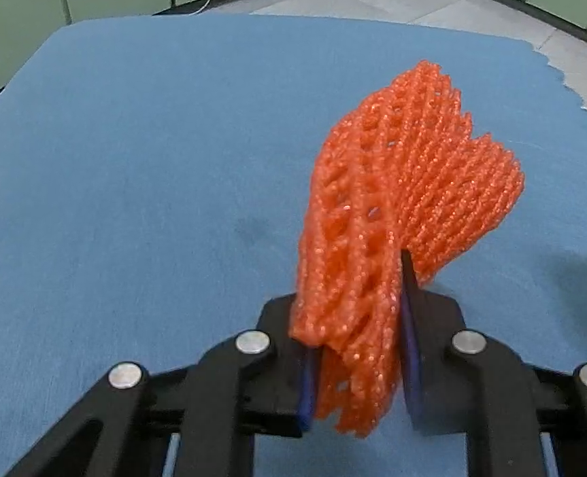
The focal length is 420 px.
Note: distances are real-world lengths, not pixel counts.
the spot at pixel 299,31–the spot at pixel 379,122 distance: 0.289 metres
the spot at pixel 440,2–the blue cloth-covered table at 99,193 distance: 1.850 metres
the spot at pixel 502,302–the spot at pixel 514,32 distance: 1.723 metres
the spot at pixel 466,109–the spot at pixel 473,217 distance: 0.208 metres
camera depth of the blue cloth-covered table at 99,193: 0.239 metres
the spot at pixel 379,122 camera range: 0.115 metres
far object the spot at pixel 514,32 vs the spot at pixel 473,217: The spot at pixel 514,32
